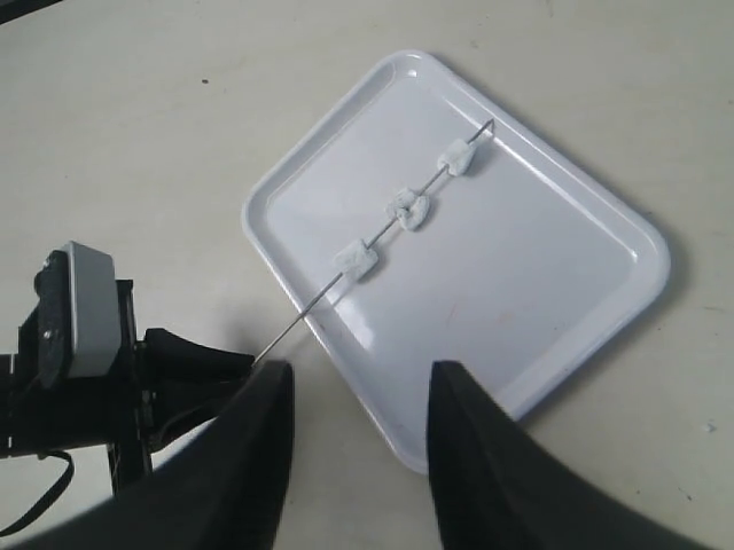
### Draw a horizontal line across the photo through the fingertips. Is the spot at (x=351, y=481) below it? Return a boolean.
True

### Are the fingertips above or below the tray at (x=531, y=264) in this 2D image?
Below

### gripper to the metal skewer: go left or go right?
right

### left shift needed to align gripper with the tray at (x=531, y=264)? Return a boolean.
False

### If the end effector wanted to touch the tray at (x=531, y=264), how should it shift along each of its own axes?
Right by 4.1 inches; down by 2.2 inches; forward by 8.6 inches

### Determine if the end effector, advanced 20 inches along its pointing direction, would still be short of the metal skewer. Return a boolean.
False

